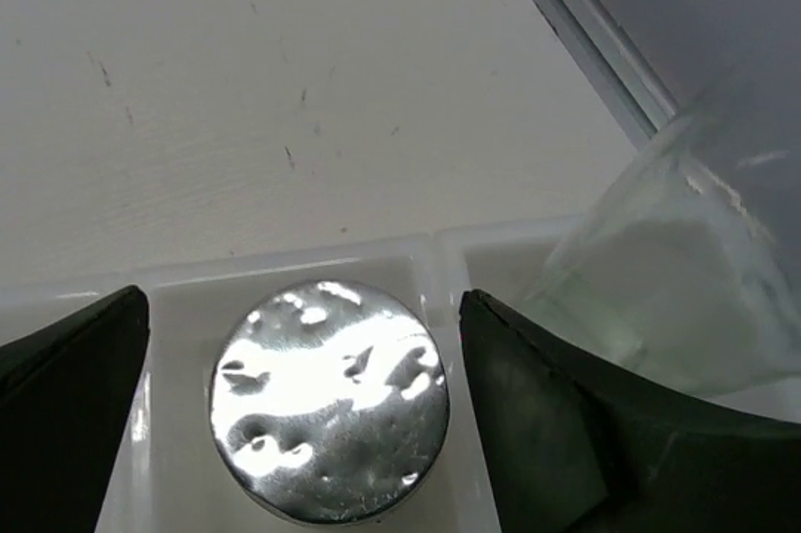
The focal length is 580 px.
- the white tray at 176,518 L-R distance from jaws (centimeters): left 5
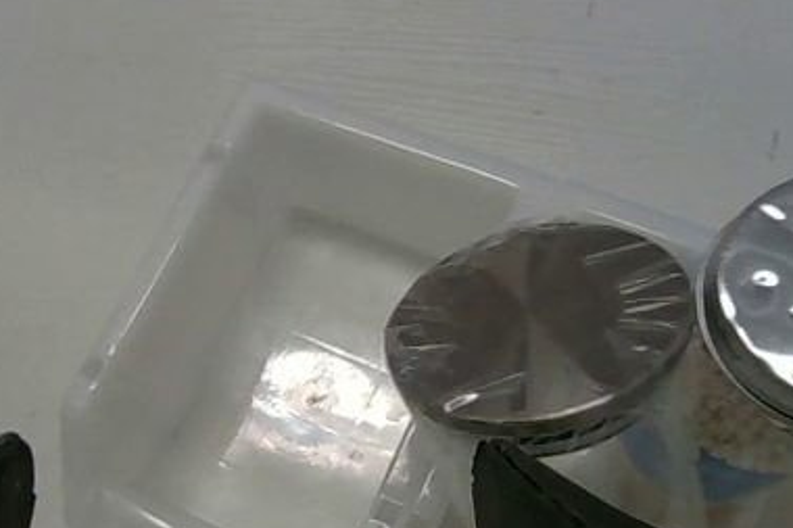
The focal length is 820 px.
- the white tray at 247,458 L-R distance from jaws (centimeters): left 1
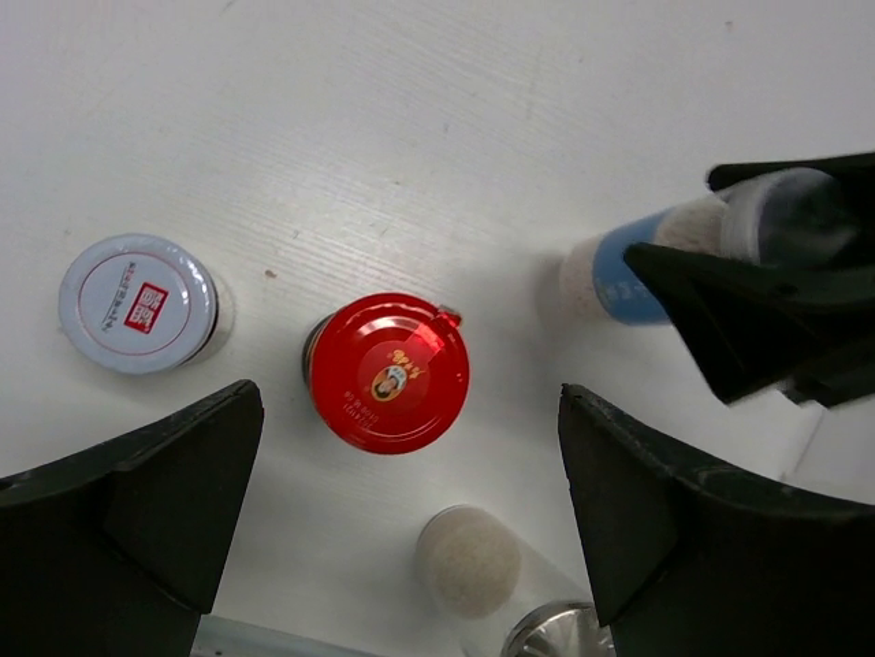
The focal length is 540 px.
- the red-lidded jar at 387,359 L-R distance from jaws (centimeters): left 1
